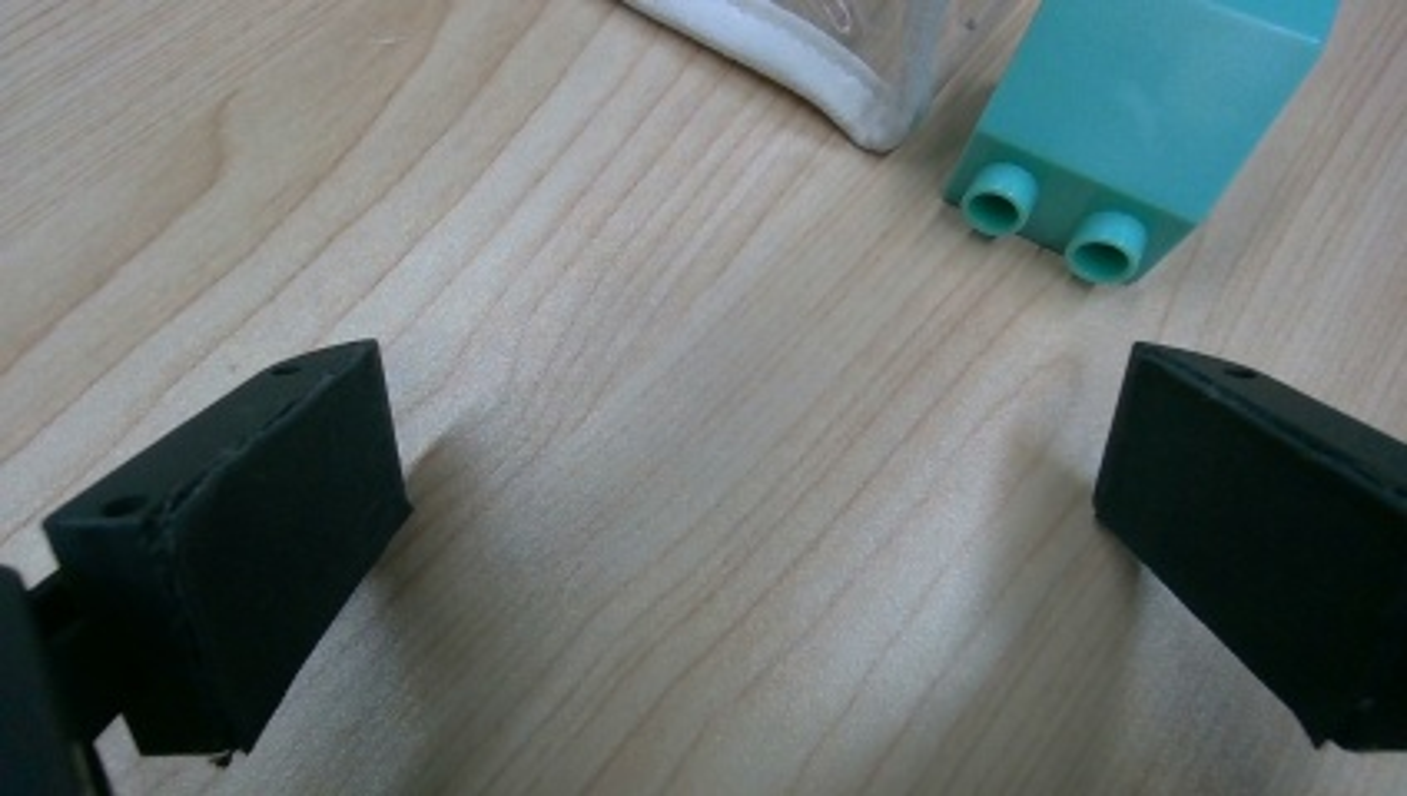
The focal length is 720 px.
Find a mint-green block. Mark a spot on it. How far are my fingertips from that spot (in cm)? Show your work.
Where the fingertips would meet: pixel (735, 367), depth ≈ 10.8 cm
Mint-green block: pixel (1149, 84), depth ≈ 9.0 cm
Ahead = object depth − fingertip depth = 9.0 − 10.8 = -1.8 cm
Right of the fingertips ≈ 5.2 cm
Down from the fingertips ≈ -3.5 cm
Distance = √(ahead² + right² + down²) = √((-1.8)² + 5.2² + (-3.5)²) = 6.5 cm
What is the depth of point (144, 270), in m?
0.11
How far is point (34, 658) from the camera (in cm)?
4.5
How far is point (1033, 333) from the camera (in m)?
0.10
